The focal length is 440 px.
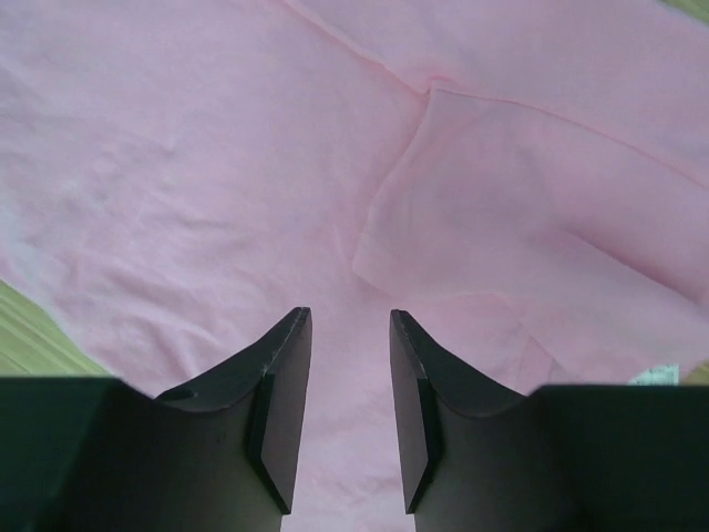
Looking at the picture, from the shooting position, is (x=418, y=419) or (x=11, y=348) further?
(x=11, y=348)

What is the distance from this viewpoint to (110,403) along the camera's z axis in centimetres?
3.4

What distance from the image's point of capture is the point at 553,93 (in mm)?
216

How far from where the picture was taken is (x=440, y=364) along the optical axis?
94mm

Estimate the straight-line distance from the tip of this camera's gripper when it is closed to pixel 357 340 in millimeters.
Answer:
110

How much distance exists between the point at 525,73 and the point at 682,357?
0.573ft

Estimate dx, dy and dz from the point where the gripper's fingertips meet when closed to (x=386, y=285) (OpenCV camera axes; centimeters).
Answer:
(2.0, -0.7, 9.8)

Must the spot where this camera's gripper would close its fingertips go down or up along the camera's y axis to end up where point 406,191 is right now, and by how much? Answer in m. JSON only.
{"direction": "up", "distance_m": 0.058}

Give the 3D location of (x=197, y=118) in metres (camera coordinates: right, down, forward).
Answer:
(-0.088, -0.082, 0.240)

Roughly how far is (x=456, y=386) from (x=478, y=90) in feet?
0.605

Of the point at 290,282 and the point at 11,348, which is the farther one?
the point at 11,348

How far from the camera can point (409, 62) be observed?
0.727 ft

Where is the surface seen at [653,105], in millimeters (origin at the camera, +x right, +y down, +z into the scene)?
(147, -79, 212)

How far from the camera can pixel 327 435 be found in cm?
27.2

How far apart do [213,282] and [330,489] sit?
15.3 centimetres

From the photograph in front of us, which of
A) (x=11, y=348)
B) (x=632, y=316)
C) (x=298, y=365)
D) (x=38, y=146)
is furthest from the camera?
(x=11, y=348)

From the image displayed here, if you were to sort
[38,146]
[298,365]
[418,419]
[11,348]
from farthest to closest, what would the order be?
[11,348], [38,146], [298,365], [418,419]

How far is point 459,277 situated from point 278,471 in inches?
6.79

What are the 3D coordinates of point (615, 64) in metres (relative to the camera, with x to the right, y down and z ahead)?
(0.127, -0.098, 0.210)

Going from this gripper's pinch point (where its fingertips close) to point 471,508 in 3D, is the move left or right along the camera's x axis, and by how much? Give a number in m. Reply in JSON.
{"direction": "right", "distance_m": 0.018}

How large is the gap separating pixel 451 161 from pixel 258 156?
0.105 meters

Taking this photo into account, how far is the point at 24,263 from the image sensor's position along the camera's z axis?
0.273 meters

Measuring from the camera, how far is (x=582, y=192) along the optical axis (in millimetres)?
224

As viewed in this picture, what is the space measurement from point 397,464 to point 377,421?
0.104 ft

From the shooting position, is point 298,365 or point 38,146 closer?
point 298,365

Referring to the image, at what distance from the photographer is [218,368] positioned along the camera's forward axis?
90 millimetres

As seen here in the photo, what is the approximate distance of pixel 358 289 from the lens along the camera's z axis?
249mm
